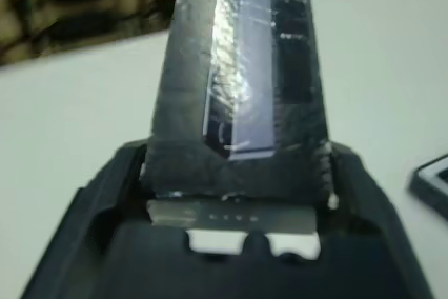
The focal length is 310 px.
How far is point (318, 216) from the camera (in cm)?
8.8
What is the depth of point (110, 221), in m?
0.078
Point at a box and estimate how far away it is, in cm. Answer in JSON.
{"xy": [240, 126], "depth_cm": 9.6}
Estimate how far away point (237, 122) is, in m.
0.097
